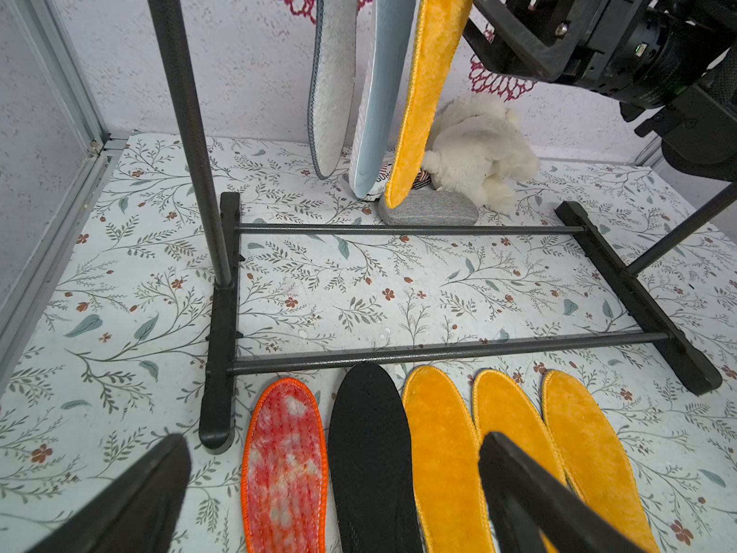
1. Check whether the orange-yellow insole at (592, 452) sits less than 20 centimetres away from the jaw tips.
nope
